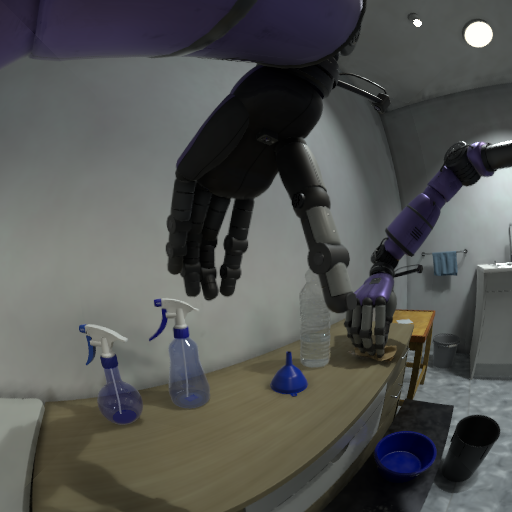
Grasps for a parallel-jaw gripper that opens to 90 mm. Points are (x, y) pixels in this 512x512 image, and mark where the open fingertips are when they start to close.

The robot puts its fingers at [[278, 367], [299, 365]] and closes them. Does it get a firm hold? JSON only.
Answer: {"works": true}

